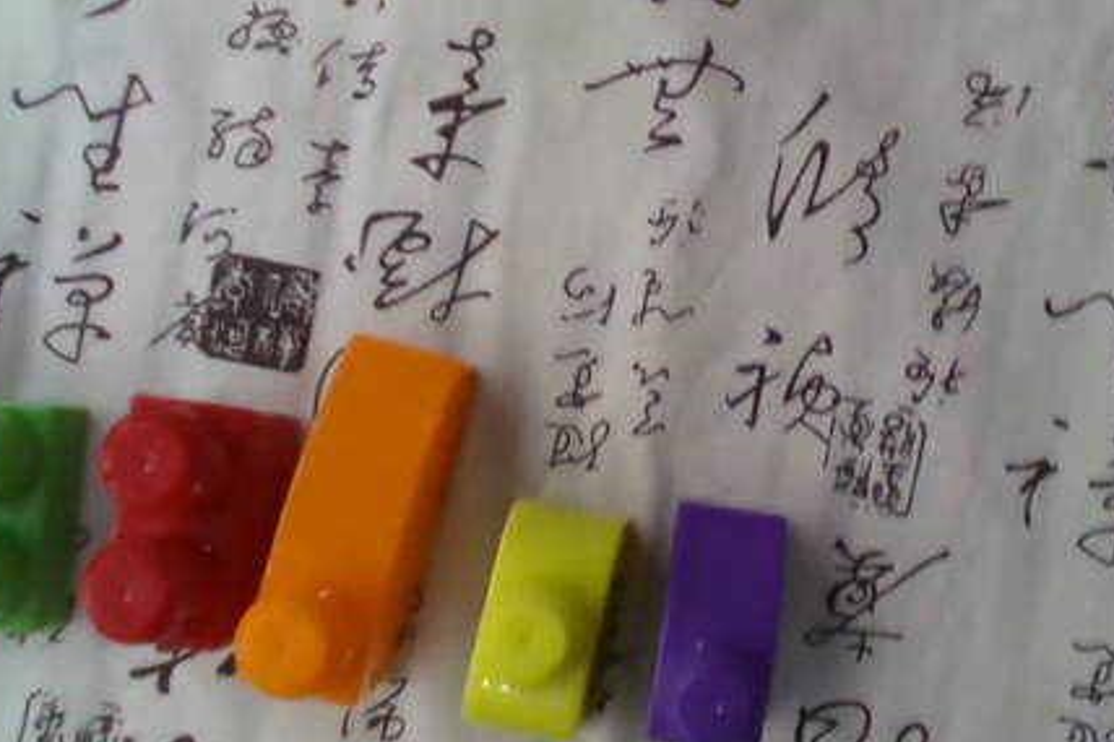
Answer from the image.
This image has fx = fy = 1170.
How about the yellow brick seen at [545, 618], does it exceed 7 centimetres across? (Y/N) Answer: N.
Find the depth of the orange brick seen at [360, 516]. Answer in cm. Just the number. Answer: 30.4
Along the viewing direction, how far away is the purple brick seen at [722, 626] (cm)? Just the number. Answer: 30.6
